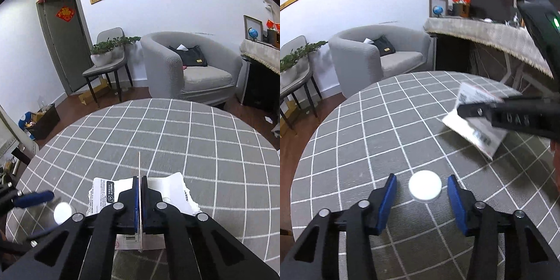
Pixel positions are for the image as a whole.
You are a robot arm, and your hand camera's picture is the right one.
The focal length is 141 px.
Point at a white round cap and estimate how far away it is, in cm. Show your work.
Pixel: (425, 185)
Endpoints: (409, 191), (441, 181)
Apparent size = sqrt((441 - 409)^2 + (191 - 181)^2) = 34 px
True size: about 3.0 cm
Depth = focal length * true size / apparent size = 141 * 3.0 / 34 = 12.4 cm
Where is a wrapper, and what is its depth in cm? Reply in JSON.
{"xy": [477, 132], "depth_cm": 15.3}
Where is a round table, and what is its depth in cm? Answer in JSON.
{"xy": [377, 132], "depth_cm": 17.9}
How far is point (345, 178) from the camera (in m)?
0.134
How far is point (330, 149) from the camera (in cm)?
15.9
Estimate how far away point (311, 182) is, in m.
0.126
